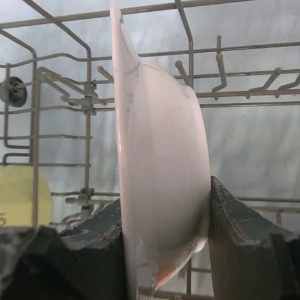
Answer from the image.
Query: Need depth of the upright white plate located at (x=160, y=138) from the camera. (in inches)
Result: Roughly 4.1 in.
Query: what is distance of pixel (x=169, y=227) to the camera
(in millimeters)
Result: 102 mm, roughly.
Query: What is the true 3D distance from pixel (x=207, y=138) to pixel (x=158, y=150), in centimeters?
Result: Estimated: 19.3 cm.
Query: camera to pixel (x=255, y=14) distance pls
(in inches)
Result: Depth: 11.0 in.
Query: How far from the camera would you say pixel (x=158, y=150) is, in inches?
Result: Pixel (x=158, y=150) sits about 4.0 in away.
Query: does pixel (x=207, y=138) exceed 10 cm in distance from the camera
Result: Yep
